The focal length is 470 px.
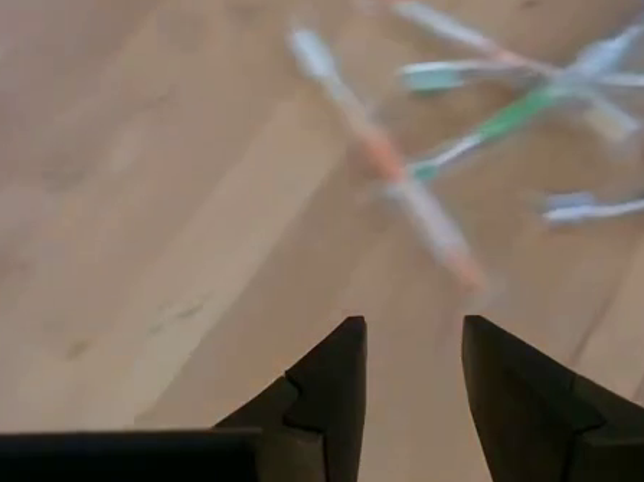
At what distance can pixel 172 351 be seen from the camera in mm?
264

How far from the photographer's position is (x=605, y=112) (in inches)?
11.38

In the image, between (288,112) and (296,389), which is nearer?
(296,389)

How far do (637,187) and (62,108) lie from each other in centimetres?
35.3

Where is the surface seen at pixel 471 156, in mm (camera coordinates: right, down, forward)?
(93, -53, 283)

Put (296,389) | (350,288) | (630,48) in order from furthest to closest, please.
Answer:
(630,48), (350,288), (296,389)

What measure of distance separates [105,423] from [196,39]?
0.223 m

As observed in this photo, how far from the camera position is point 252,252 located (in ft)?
0.892

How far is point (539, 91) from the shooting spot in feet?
0.948

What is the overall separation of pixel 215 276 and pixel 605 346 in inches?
9.45

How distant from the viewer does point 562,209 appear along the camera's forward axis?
0.278 meters

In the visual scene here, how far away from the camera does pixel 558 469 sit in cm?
5.9

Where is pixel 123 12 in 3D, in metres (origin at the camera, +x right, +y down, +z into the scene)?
(-0.115, -0.134, 0.286)

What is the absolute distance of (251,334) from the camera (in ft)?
0.875

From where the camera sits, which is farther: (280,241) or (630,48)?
(630,48)

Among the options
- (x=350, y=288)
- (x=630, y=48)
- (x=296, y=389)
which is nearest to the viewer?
(x=296, y=389)

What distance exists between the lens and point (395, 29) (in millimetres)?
291

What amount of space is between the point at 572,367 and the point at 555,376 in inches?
9.34

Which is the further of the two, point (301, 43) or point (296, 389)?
point (301, 43)

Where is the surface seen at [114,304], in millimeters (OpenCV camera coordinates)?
(-113, 35, 267)

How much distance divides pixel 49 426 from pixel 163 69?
0.677ft

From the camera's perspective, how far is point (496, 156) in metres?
0.283

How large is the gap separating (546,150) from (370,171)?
0.115 meters
